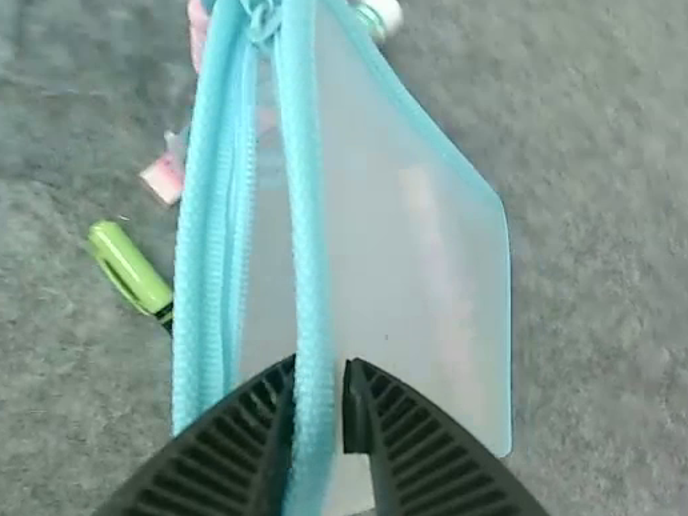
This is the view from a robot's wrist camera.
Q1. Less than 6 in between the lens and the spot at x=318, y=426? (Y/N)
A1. Y.

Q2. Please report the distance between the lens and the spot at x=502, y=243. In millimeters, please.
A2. Roughly 299 mm.

